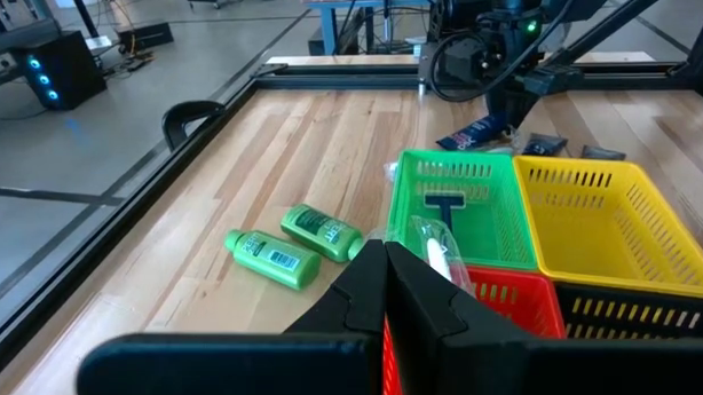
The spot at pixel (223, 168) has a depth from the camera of 50 centimeters.
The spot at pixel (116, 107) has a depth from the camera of 299 centimeters.
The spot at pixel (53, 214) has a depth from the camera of 190 centimeters.
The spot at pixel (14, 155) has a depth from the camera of 246 centimeters.
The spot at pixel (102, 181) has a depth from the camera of 211 centimeters.
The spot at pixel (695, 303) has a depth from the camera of 24 centimeters.
